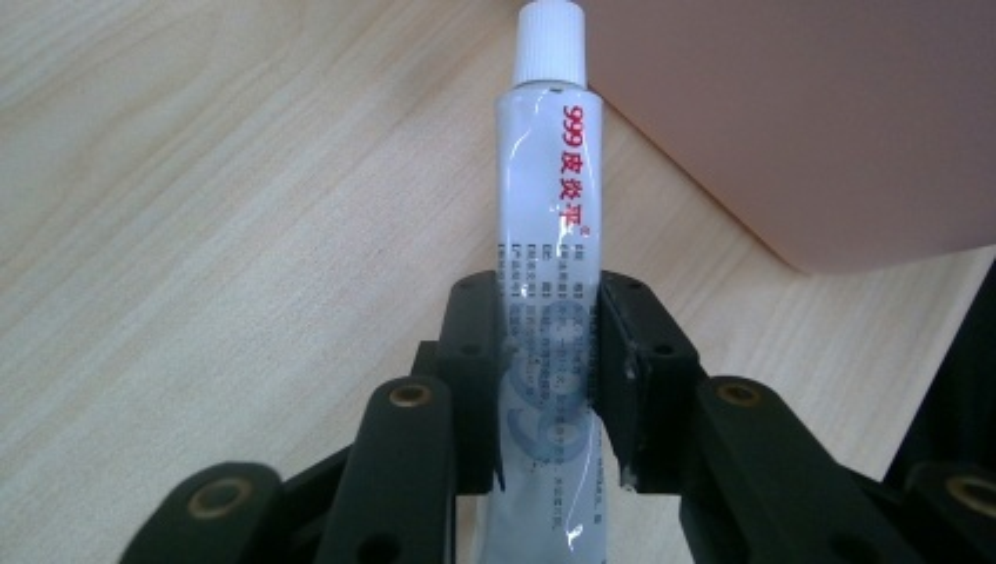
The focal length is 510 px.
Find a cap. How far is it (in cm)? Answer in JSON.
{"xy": [562, 52], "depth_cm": 9.8}
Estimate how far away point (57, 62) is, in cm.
13.7
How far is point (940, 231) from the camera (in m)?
0.13
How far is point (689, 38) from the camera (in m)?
0.13
